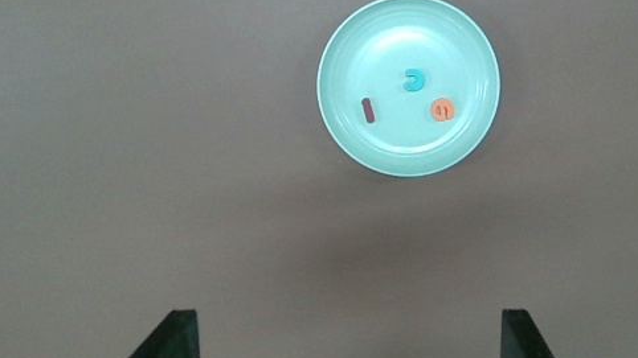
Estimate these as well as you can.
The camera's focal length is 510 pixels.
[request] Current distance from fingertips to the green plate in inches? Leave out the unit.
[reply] 17.2
